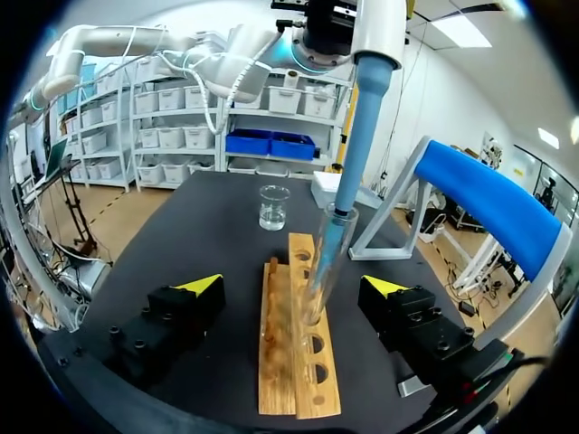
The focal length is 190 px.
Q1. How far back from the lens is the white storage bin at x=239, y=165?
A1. 2.029 m

